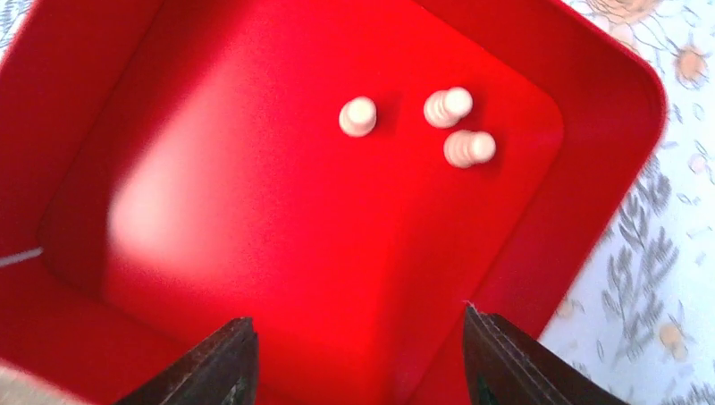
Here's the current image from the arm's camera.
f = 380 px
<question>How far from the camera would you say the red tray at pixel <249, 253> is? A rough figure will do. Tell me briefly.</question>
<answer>Around 17 centimeters.</answer>
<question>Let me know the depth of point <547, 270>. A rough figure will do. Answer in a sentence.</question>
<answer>That's 14 centimeters.</answer>
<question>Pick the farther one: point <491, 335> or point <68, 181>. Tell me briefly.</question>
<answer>Point <68, 181>, by depth.</answer>
